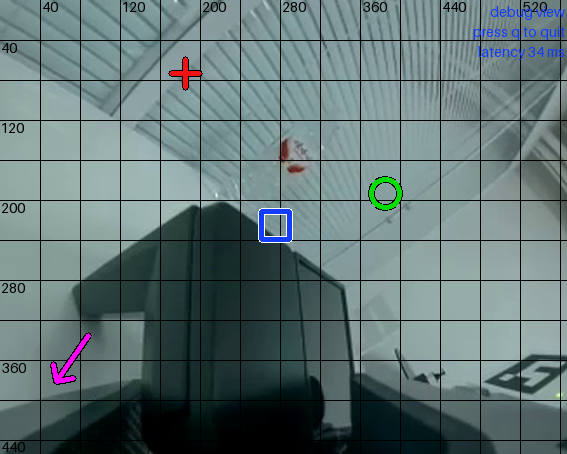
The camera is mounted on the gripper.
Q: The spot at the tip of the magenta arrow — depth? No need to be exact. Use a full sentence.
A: The spot at the tip of the magenta arrow lies at roughly 83 millimeters from the camera.
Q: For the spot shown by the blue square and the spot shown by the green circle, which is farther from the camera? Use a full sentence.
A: Comparing the spot shown by the green circle and the spot shown by the blue square, the more distant object is the spot shown by the green circle.
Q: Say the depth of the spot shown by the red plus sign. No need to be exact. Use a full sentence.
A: The spot shown by the red plus sign is at a depth of 312 millimeters.
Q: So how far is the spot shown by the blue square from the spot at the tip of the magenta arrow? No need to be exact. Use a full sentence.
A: The Euclidean distance from the spot shown by the blue square to the spot at the tip of the magenta arrow measures 672 millimeters.
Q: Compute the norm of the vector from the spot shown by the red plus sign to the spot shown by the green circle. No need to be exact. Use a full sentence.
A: The straight-line distance between the spot shown by the red plus sign and the spot shown by the green circle is 833 millimeters.
